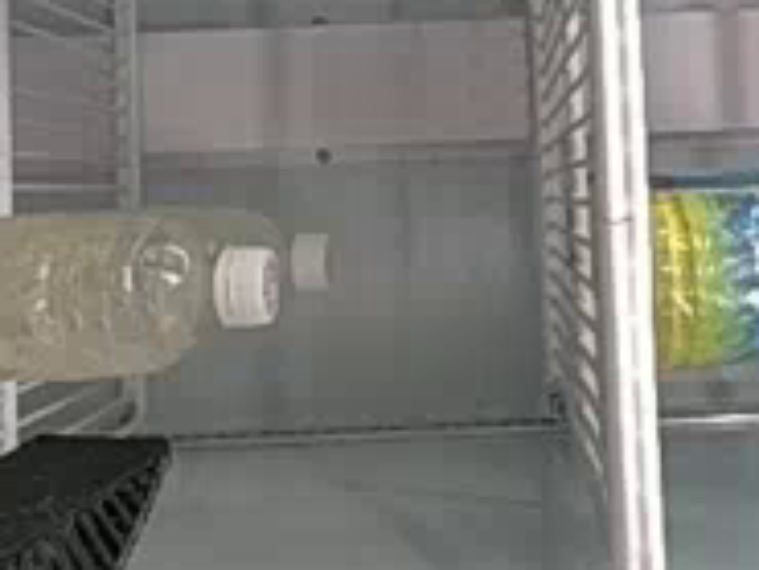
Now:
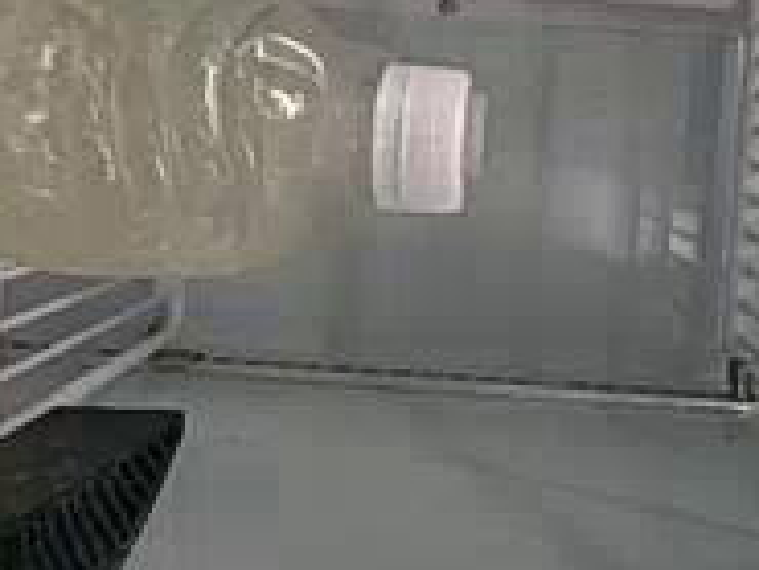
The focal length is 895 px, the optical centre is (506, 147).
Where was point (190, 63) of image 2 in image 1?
[116, 267]
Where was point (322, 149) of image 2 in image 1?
[193, 299]
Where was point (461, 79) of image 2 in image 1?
[260, 253]
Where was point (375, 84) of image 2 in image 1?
[215, 262]
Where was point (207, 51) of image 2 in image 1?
[124, 260]
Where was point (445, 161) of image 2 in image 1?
[254, 296]
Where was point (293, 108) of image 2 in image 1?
[174, 281]
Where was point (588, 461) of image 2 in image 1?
[429, 474]
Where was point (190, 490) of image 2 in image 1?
[151, 518]
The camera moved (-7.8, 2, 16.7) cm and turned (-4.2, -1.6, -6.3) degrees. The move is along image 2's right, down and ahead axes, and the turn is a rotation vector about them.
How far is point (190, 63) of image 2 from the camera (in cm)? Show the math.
In image 1: (116, 267)
Lens distortion: small
Corrected for the turn = (116, 267) rotated by (4.2, 1.6, 6.3) degrees = (140, 159)
Parallax in y = 159 − 63 = 96 px
Pixels from centre = 159 − 147 = 12 px
Depth = (focal length × move down − pixels from centre × move ahead) / parallax = (895 × 2 − 12 × 16.7) / 96 = (1790 − 200.4) / 96 = 1589.6 / 96 = 16.6 cm
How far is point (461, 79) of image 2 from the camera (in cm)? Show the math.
In image 1: (260, 253)
Lens distortion: small
Corrected for the turn = (260, 253) rotated by (4.2, 1.6, 6.3) degrees = (281, 161)
Parallax in x = 281 − 461 = -180 px
Pixels from centre = 281 − 506 = -225 px
Depth = (focal length × move right − pixels from centre × move ahead) / parallax = (895 × (-7.8) − (-225) × 16.7) / (-180) = (-6981 − (-3757.5)) / (-180) = -3223.5 / (-180) = 17.9 cm
